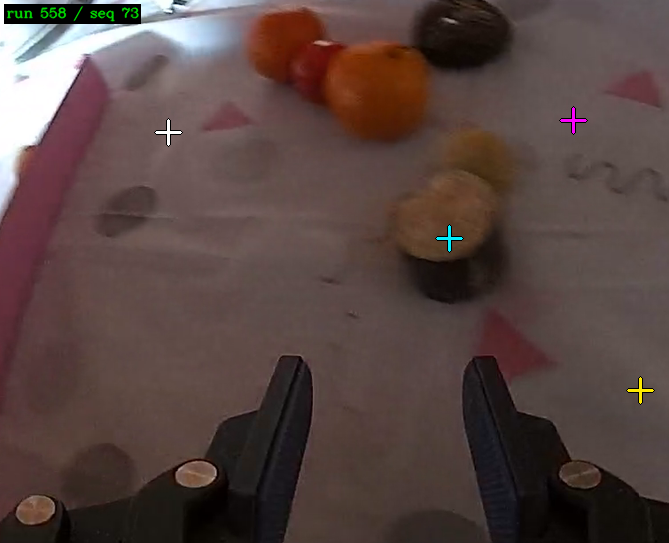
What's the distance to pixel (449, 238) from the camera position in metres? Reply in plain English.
0.147 m.
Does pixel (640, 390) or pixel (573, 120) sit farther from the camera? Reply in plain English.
Pixel (573, 120), it's more distant.
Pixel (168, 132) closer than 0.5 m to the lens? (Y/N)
Y
